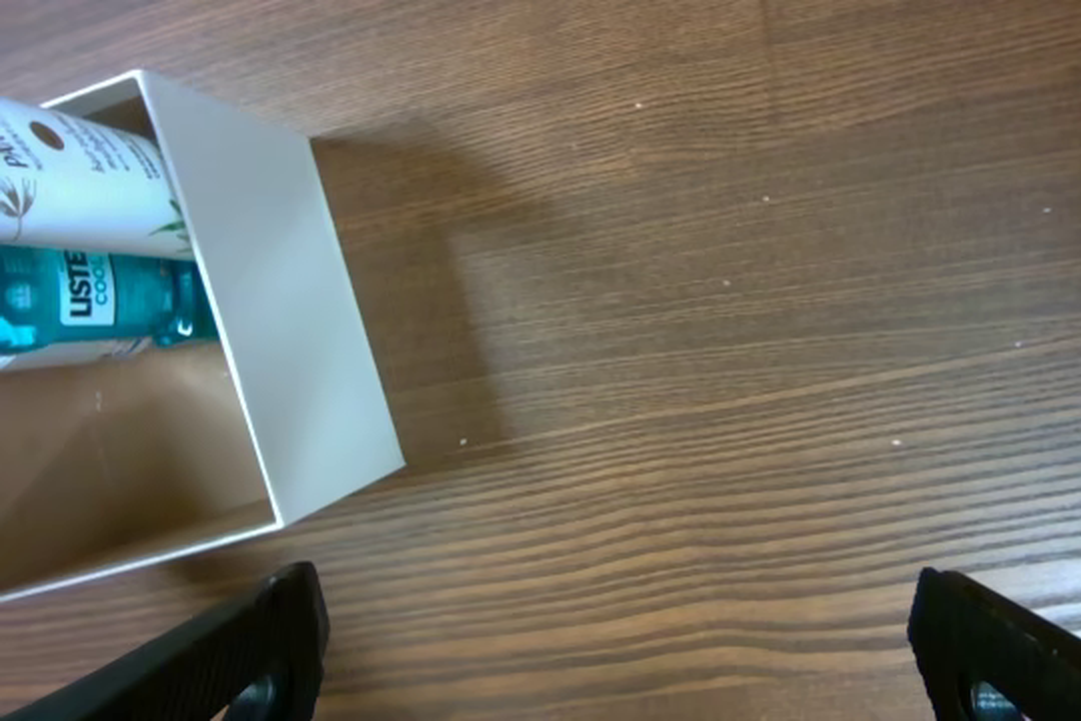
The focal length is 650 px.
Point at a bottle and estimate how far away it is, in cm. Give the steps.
Location: (87, 193)
Opposite edges: (90, 249), (100, 125)
Span in the image = √((100 − 90)² + (249 − 125)²) = 124 px
Physical span ≈ 4.7 cm
Distance from the camera = focal length × physical span / span in the image = 650 × 4.7 / 124 = 24.6 cm
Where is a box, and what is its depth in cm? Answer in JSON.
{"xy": [175, 449], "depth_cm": 36.8}
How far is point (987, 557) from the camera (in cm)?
31.9
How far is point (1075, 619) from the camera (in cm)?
31.6
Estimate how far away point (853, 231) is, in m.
0.31
